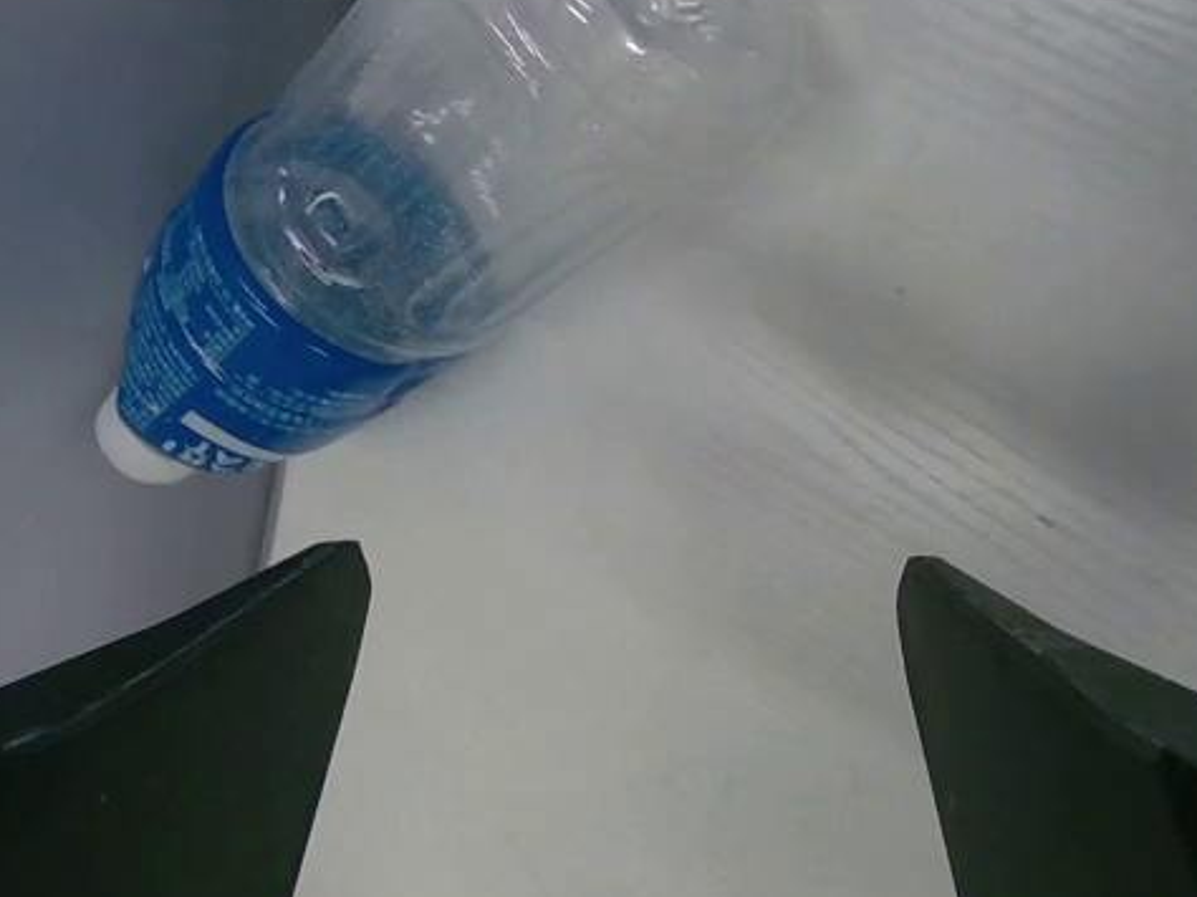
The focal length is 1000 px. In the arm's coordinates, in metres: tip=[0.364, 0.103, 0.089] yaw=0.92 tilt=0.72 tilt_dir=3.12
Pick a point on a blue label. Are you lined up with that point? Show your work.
Blue label: pixel (231, 385)
Where the gripper would land, going straight down: (808, 440)
Offset right in the image ≈ -0.103 m
Offset up in the image ≈ 0.013 m
Image right, in the arm's axes = (cos(yaw), sin(yaw)) = (cos(0.92), sin(0.92)) = (0.606, 0.796)
Image up, in the arm's axes = (-sin(yaw), cos(yaw)) = (-0.796, 0.606)
Move = offset right × image right + offset up × image up = -0.103 × (0.606, 0.796) + 0.013 × (-0.796, 0.606) = (-0.073, -0.074) m
New position = tip + move = (0.364, 0.103) + (-0.073, -0.074) = (0.291, 0.029) m
Distance to move = √((-0.073)² + (-0.074)²) = 0.104 m
Lined up (within 0.02 m)? 0.104 ≥ 0.02, so no
